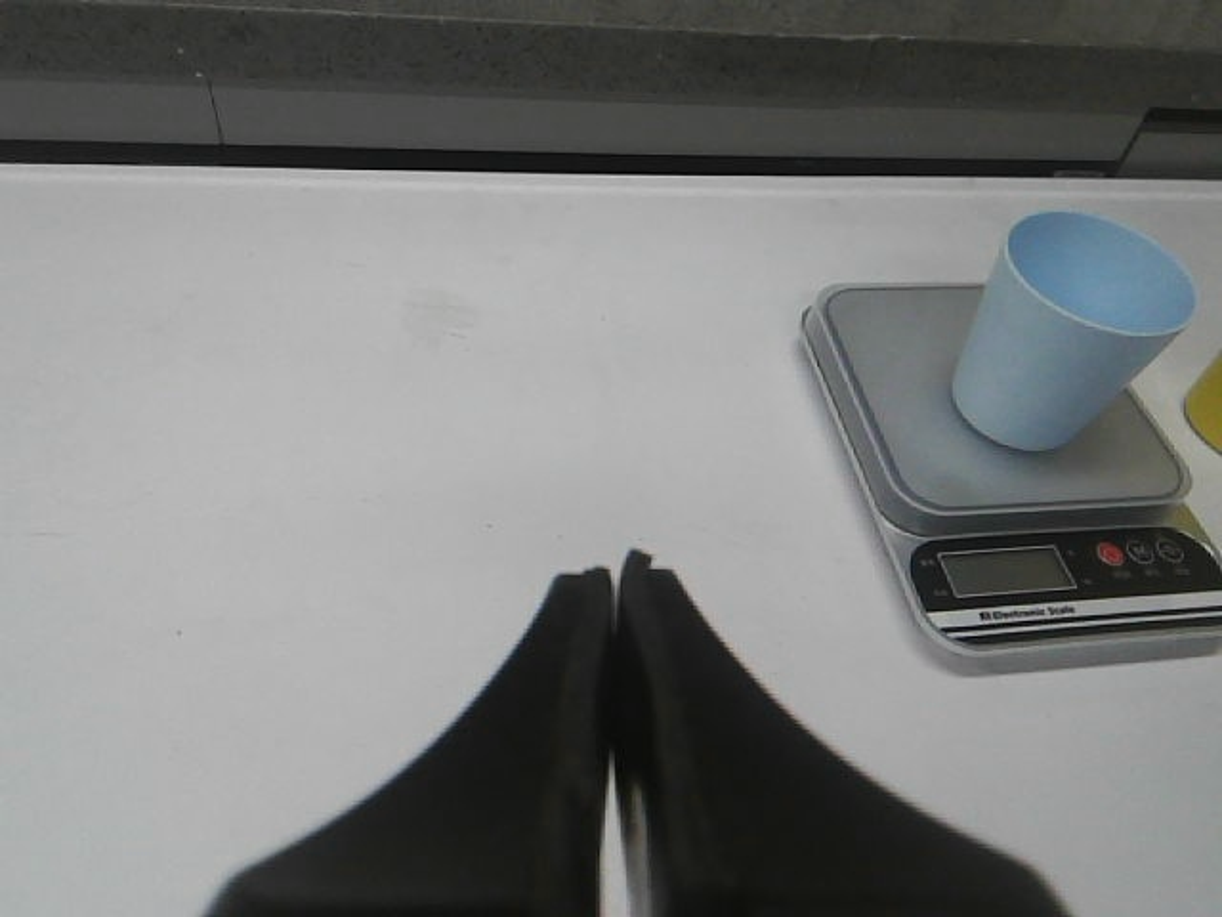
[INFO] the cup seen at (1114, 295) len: 4.0 in
